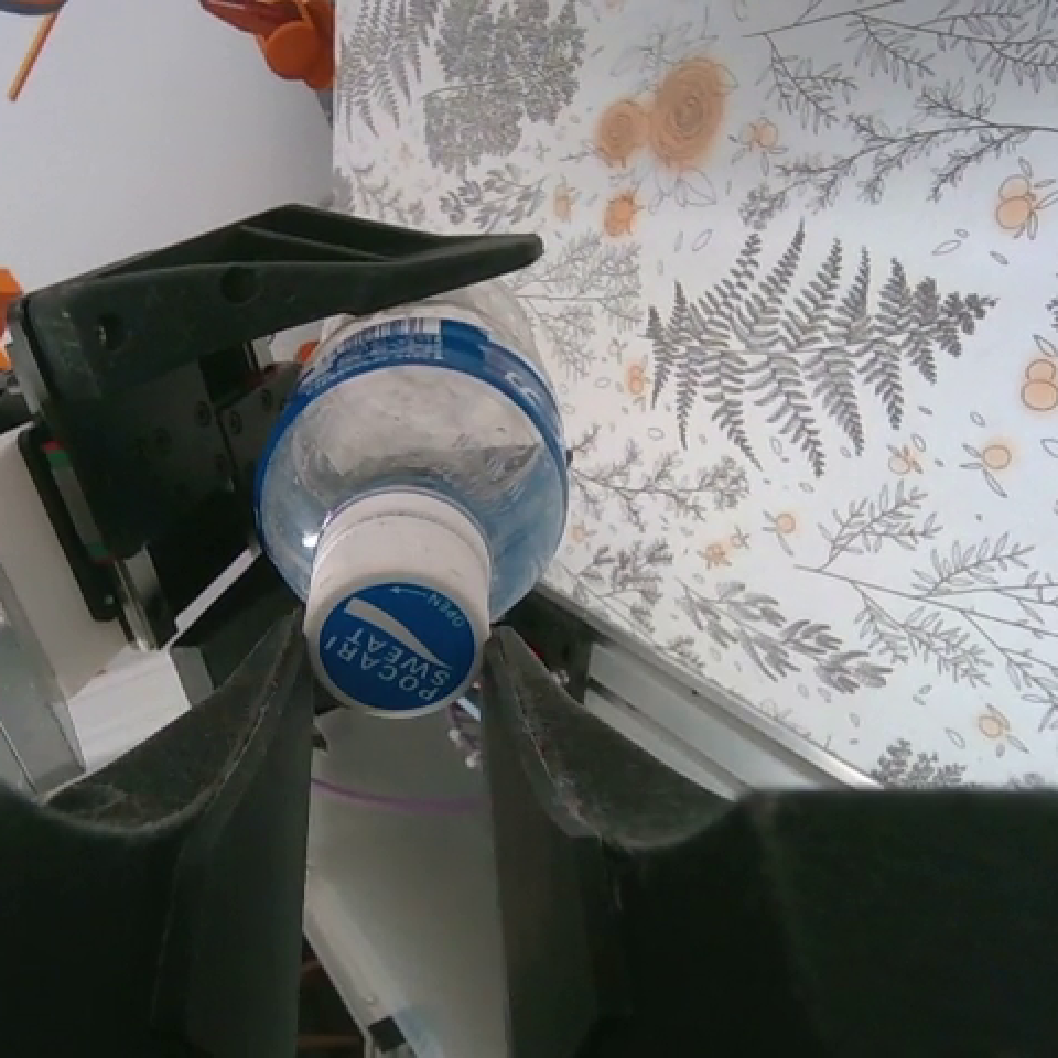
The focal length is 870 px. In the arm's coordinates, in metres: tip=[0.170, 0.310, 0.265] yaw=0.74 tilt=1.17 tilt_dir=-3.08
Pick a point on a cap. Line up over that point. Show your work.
Cap: pixel (397, 622)
Where the gripper would land: right of the picture
Gap right in the picture ≈ 0.014 m, after correcting for the viewing angle (in raw pixels, the point is left of the landing spot)
Gap up in the picture ≈ 0.008 m
Picture right, in the arm's axes = (cos(yaw), sin(yaw)) = (cos(0.74), sin(0.74)) = (0.738, 0.674)
Picture up, in the arm's axes = (-sin(yaw), cos(yaw)) = (-0.674, 0.738)
Move = gap right * picture right + gap up * picture up = 0.014 * (0.738, 0.674) + 0.008 * (-0.674, 0.738) = (0.005, 0.015) m
Goal = tip + move = (0.170, 0.310) + (0.005, 0.015) = (0.175, 0.325) m
Distance to move = sqrt(0.005^2 + 0.015^2) = 0.016 m
Already lined up (within 0.02 m)? 0.016 < 0.02, so yes
